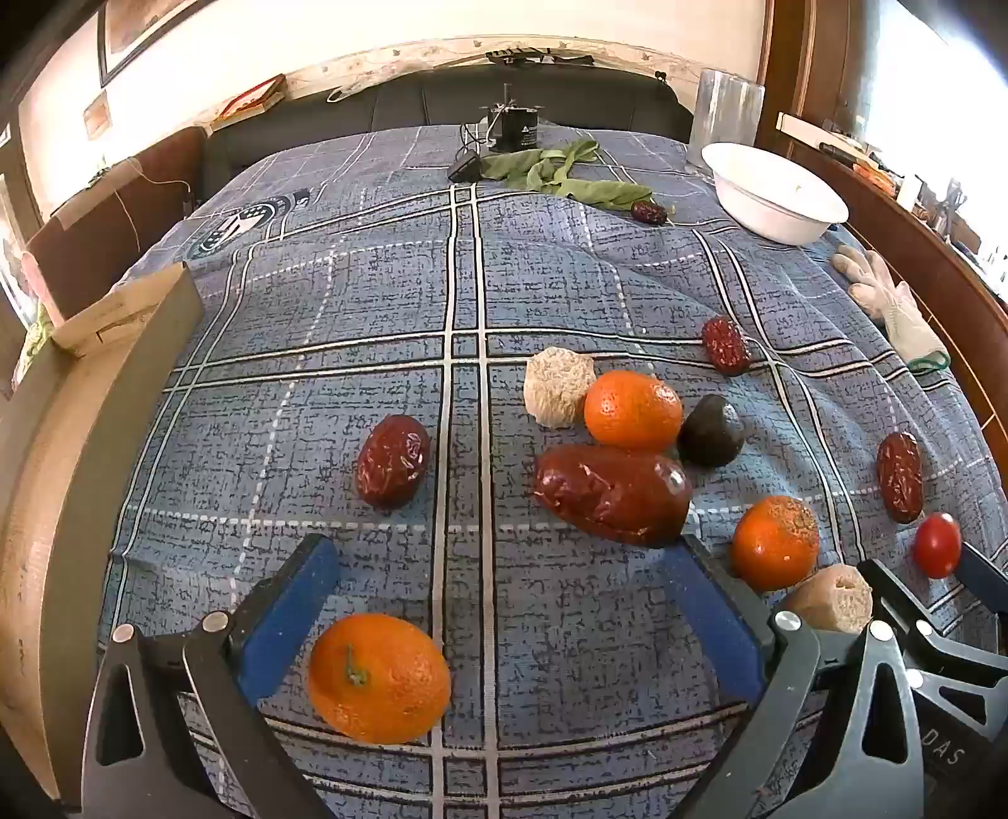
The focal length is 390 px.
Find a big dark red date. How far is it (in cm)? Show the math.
Location: (394, 456)
Edge pixels: (362, 447), (422, 476)
Size in pixels = √((422 − 362)² + (476 − 447)²) = 67 px
True size ≈ 2.1 cm
Depth = focal length × true size / size in pixels = 390 × 2.1 / 67 = 12.2 cm
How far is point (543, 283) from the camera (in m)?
0.184
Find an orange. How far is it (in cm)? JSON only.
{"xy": [379, 683], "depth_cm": 6.6}
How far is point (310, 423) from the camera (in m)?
0.139
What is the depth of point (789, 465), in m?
0.124
